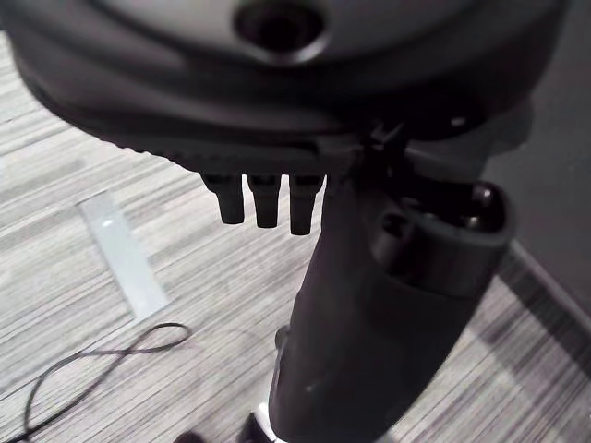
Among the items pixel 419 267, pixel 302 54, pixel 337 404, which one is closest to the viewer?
pixel 302 54

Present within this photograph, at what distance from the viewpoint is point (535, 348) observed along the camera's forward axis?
0.604 metres

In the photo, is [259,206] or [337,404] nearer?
[337,404]

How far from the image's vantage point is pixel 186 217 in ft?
2.146

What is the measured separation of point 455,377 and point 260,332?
41.4cm

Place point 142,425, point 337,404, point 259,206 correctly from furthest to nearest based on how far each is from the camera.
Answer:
point 142,425 → point 259,206 → point 337,404

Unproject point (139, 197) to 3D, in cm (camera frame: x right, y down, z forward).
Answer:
(-37.8, -8.7, 66.5)

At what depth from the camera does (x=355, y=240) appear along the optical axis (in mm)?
69

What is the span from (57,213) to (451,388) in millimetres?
942

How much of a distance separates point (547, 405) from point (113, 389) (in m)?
0.877

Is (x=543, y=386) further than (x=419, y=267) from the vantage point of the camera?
Yes

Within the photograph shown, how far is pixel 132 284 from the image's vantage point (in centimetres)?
58.6

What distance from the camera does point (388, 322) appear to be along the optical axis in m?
0.084

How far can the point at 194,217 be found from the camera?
2.147 ft

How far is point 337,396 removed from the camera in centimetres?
11.5

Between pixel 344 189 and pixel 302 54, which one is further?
pixel 344 189

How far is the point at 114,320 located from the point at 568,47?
761mm

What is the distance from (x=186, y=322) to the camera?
56.7 cm

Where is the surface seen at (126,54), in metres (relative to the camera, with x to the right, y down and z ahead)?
(-0.026, -0.028, 0.043)

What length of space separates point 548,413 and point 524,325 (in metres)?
0.178

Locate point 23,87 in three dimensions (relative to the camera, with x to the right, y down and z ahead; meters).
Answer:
(-0.764, -0.410, 0.752)

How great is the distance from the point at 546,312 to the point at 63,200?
3.782 ft

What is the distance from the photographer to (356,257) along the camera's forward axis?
71mm
